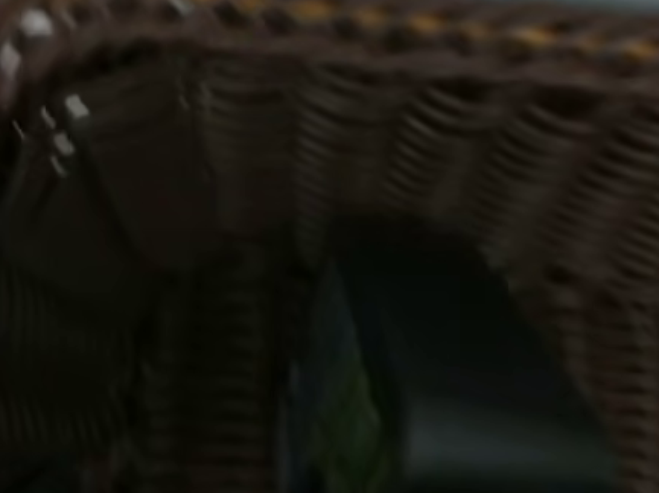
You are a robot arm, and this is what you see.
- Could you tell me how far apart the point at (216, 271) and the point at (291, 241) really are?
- ~21 millimeters
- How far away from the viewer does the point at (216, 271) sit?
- ~242 millimeters
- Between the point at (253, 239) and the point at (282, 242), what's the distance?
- ~8 millimeters
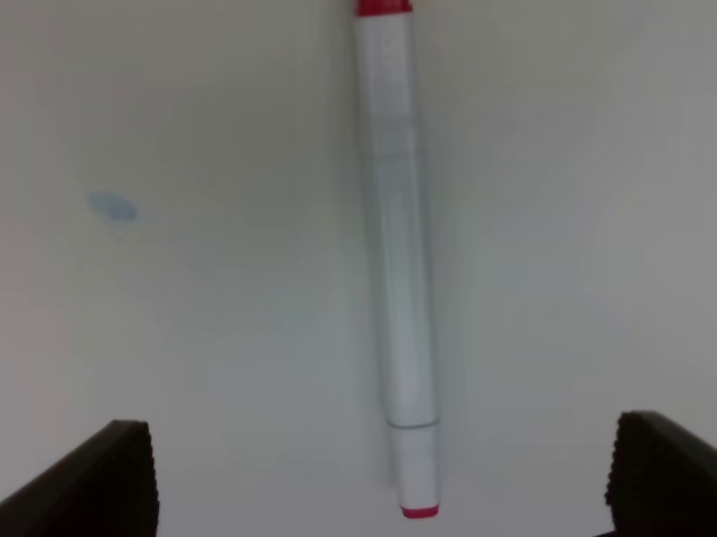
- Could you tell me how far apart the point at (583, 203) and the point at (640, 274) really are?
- ~29 millimeters
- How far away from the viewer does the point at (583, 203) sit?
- ~192 millimeters
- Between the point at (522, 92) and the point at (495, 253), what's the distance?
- ~45 millimeters
